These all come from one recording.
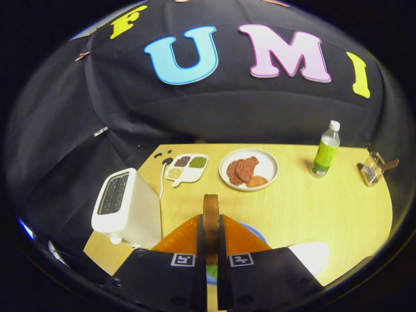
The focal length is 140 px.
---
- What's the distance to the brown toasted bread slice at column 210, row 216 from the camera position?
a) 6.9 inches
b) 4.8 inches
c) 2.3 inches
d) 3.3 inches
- b
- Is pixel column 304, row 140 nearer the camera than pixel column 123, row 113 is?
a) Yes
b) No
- a
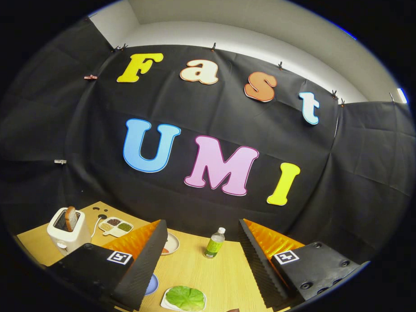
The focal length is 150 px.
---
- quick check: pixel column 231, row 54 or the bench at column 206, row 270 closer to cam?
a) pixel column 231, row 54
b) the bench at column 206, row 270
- b
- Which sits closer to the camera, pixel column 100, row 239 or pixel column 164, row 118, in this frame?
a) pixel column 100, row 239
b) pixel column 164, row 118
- a
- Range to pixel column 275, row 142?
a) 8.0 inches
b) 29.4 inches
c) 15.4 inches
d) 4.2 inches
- b
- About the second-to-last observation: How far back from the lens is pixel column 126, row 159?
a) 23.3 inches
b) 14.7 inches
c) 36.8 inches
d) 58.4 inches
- c
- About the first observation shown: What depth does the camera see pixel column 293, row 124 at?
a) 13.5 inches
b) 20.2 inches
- b
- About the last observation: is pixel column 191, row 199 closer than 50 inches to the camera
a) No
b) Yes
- b
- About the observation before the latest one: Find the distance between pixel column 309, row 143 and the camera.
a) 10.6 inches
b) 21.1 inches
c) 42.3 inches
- b
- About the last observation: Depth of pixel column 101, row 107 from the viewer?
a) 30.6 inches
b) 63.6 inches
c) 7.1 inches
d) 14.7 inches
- a
